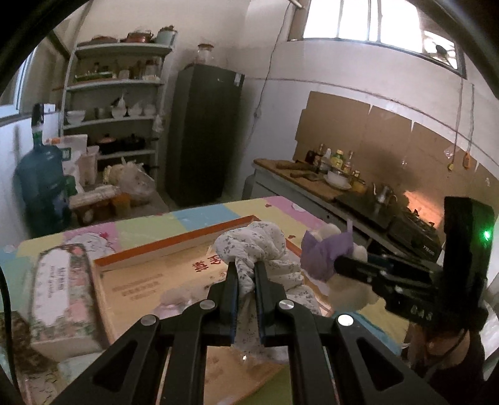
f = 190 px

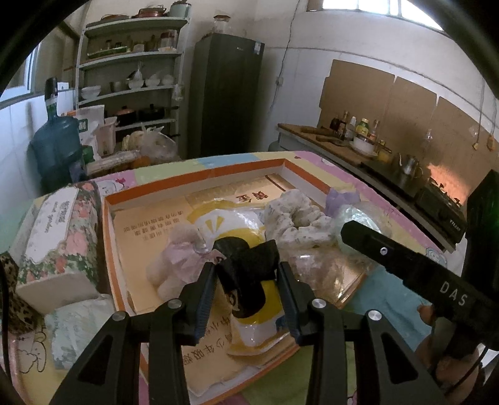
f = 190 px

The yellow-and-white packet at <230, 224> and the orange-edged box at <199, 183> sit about 0.5 feet from each other.
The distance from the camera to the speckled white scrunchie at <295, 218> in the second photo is 0.6 feet.
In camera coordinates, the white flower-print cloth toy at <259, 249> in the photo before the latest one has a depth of 0.4 feet.
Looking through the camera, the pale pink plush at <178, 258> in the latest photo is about 0.4 feet away.
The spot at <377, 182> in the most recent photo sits 2.3 feet from the camera.
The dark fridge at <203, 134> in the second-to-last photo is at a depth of 5.5 feet.
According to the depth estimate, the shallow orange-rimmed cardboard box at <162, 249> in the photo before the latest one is 0.9 feet from the camera.
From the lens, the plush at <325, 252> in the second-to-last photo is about 0.6 feet away.
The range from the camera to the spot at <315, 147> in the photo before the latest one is 4.6 feet.
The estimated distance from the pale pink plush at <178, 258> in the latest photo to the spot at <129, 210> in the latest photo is 0.4 feet.
